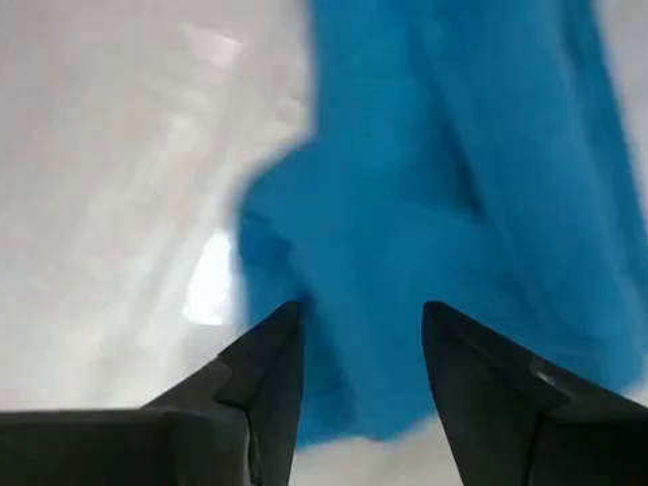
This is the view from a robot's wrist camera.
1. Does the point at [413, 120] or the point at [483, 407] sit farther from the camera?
the point at [413, 120]
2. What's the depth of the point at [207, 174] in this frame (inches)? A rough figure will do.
7 inches
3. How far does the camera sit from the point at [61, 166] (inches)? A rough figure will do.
7 inches
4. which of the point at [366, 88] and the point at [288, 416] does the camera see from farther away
the point at [366, 88]
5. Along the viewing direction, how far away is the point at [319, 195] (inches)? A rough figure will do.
7 inches
